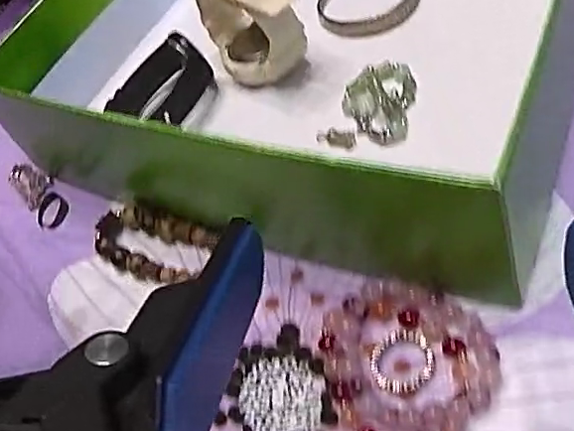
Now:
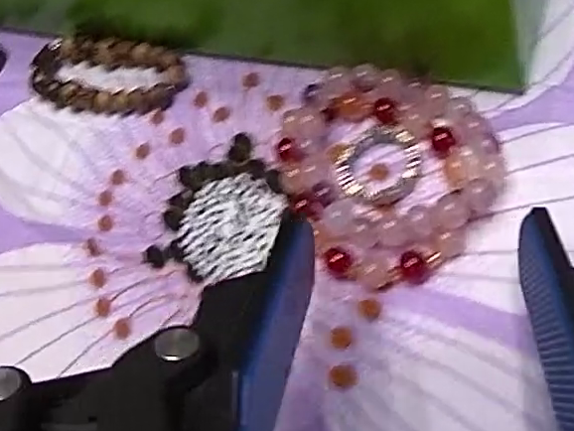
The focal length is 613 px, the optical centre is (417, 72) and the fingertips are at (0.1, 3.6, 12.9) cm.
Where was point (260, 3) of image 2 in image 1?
[305, 209]
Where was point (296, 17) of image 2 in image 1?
[335, 226]
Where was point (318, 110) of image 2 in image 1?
[355, 316]
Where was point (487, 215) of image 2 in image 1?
[486, 408]
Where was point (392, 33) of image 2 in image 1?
[415, 251]
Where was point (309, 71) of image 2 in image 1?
[345, 274]
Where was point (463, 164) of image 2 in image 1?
[468, 368]
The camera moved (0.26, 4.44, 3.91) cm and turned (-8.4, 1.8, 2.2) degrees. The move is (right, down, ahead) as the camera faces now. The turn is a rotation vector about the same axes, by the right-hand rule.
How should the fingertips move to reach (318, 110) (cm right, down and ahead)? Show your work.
In image 1: (355, 316)
Lens distortion: too large to triangulate
Depth by eye ≈ 17.0 cm
Right of the camera = (x - centre x) · depth / focal length = (318 - 417) · 17.0 / 613 = -2.7 cm
Down from the camera = (y - centre y) · depth / focal length = (110 - 72) · 17.0 / 613 = 1.1 cm
Offset = (right, down, depth) - fingertips = (-2.7, 1.1, 17.0) - (0.1, 3.6, 12.9) = (-2.8, -2.5, 4.1) cm
If I closed now, would that point be between the fingertips? no
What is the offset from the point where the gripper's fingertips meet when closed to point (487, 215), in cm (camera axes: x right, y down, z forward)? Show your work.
In image 1: (486, 408)
Lens distortion: too large to triangulate
Depth by eye ≈ 14.9 cm
Right of the camera = (x - centre x) · depth / focal length = (487 - 417) · 14.9 / 613 = 1.7 cm
Down from the camera = (y - centre y) · depth / focal length = (215 - 72) · 14.9 / 613 = 3.5 cm
Offset = (right, down, depth) - fingertips = (1.7, 3.5, 14.9) - (0.1, 3.6, 12.9) = (1.6, -0.1, 2.0) cm
If I closed now, would that point be between the fingertips? no
